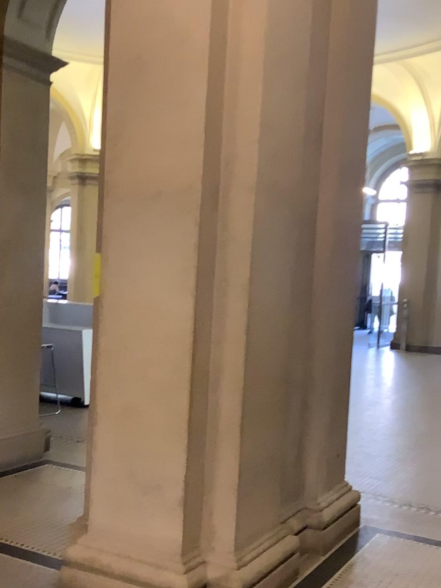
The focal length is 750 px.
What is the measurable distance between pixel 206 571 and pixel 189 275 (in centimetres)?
135

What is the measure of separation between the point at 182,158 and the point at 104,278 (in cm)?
68

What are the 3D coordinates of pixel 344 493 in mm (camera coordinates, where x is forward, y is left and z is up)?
(4657, -775, -1249)

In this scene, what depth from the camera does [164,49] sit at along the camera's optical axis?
11.2 feet

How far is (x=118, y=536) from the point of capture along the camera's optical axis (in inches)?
138

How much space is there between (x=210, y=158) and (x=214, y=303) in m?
0.66

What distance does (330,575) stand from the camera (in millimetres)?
3995

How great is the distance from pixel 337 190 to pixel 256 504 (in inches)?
73.1

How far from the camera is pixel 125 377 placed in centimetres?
350

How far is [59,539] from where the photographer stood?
13.7ft

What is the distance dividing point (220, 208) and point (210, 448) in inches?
43.4

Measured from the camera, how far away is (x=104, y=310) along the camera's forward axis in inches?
140

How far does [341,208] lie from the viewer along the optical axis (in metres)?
4.44

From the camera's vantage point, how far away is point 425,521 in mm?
4856

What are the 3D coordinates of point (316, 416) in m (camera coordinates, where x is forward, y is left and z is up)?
(4.36, -0.56, -0.71)

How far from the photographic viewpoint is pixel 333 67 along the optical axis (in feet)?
14.1

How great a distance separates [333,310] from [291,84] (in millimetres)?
1417

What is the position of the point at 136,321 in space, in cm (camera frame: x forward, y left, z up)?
(347, 39, -13)
